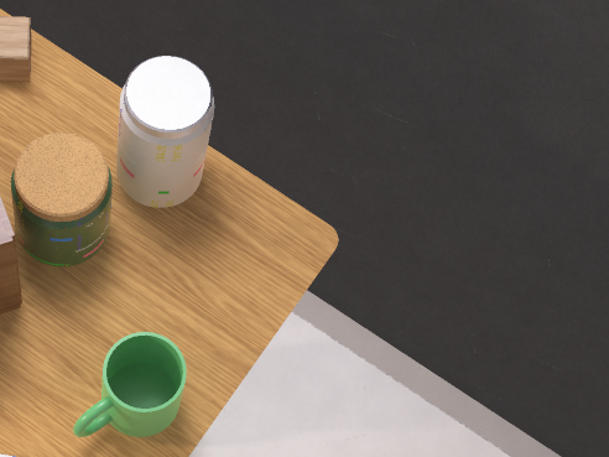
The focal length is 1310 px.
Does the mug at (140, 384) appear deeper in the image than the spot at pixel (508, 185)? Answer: no
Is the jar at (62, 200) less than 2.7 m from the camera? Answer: yes
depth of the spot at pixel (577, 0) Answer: I'd estimate 1.13 m.
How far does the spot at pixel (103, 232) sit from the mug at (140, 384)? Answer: About 0.14 m, straight-line.
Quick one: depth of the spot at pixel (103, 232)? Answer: Its depth is about 1.18 m.
